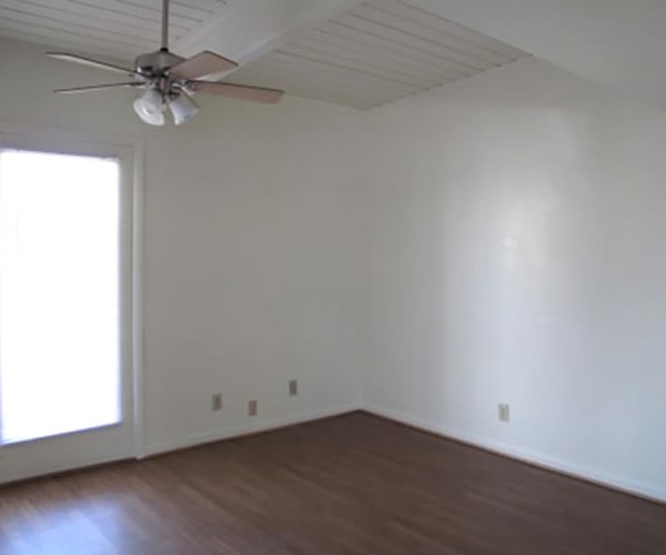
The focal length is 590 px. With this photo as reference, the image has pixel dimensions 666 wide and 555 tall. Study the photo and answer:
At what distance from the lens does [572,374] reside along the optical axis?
12.0 feet

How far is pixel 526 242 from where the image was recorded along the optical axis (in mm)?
3879

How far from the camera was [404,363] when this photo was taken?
480cm

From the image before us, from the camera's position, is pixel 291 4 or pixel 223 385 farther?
pixel 223 385

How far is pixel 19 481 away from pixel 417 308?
296cm

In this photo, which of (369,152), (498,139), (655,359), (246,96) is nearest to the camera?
(246,96)

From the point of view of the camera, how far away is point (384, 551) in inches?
108

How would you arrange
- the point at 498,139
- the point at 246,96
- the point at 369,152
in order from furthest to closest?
the point at 369,152, the point at 498,139, the point at 246,96

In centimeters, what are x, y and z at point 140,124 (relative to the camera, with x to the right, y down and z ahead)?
(-128, -102, 392)

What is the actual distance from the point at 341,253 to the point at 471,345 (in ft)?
4.61

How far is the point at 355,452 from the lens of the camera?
4.12m

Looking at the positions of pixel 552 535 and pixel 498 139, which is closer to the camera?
pixel 552 535

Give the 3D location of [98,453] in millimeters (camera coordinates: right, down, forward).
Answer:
(-1520, 1139, 3812)

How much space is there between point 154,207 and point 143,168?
0.27 metres

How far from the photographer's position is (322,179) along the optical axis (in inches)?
194

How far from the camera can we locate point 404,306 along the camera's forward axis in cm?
478

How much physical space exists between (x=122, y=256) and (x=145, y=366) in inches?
29.9

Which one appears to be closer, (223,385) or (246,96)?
(246,96)

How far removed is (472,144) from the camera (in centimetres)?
420

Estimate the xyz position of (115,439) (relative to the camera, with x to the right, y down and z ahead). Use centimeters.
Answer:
(-143, 106, 388)

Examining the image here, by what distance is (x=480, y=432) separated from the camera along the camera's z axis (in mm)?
4215

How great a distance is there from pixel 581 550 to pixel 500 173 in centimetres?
236

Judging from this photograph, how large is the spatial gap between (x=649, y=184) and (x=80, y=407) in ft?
11.9
